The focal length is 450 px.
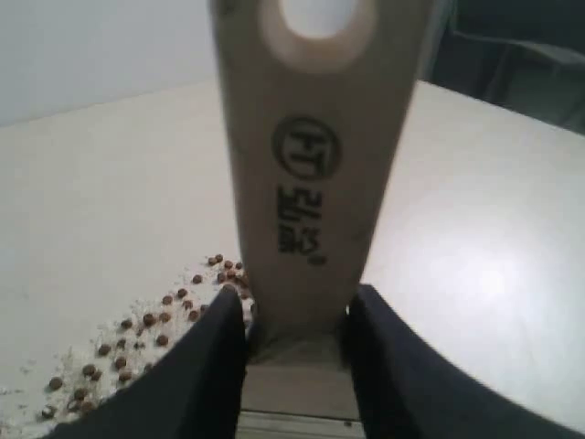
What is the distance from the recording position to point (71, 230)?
424mm

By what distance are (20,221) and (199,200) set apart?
167 millimetres

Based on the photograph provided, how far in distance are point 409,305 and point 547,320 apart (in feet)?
0.398

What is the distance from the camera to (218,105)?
0.709m

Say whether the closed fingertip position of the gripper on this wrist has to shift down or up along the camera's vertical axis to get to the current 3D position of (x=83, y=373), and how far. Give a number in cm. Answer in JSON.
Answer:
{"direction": "down", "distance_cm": 8.4}

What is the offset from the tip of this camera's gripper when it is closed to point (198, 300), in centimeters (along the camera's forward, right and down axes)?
(24.6, -7.6, 5.0)

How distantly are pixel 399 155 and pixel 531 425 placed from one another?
586 millimetres

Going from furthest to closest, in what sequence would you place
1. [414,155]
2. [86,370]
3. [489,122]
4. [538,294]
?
1. [489,122]
2. [414,155]
3. [538,294]
4. [86,370]

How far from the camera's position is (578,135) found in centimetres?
76.1

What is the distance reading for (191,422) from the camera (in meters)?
0.064

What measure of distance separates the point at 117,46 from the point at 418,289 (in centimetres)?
50.7

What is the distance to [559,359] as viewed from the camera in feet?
1.173

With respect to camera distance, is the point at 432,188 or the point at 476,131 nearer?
the point at 432,188

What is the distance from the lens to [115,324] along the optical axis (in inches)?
13.32

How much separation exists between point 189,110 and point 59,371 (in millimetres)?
453

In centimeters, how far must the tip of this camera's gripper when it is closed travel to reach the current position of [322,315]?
2.0

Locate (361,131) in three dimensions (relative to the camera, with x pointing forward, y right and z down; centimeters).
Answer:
(6.9, 1.1, -1.0)

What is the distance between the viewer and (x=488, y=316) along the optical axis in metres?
0.388

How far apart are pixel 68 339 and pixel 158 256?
0.338 ft

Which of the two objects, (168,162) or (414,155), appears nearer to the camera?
(168,162)

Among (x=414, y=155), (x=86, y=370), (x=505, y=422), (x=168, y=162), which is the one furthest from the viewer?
(x=414, y=155)

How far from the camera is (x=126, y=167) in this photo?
1.728 ft

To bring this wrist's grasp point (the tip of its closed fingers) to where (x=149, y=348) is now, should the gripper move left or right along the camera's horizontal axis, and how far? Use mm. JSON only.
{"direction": "left", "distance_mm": 102}

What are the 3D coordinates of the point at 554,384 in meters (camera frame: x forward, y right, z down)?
(0.338, 0.196, 0.138)

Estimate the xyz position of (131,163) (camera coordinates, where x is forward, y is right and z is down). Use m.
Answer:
(0.536, -0.189, -0.043)

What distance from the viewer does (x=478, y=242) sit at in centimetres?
47.7

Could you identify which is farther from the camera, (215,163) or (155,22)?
(155,22)
